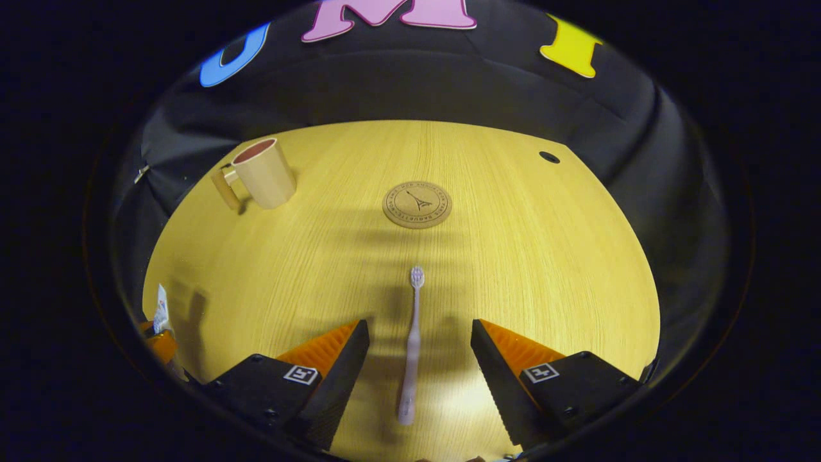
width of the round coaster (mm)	92
